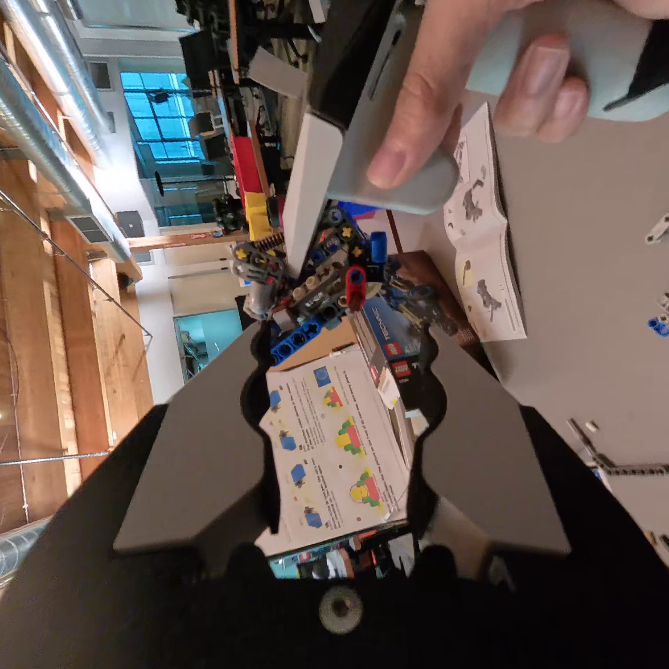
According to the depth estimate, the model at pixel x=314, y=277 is 6.2 inches from the camera.
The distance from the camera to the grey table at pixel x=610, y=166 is 11.6 inches.
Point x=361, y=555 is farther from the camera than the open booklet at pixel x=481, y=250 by 54.6 inches.
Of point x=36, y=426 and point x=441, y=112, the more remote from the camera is point x=36, y=426.
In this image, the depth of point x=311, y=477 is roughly 22.8 inches.
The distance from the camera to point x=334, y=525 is 21.9 inches.
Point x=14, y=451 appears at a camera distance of 144.0 inches.
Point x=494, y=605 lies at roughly 1.8 inches from the camera.
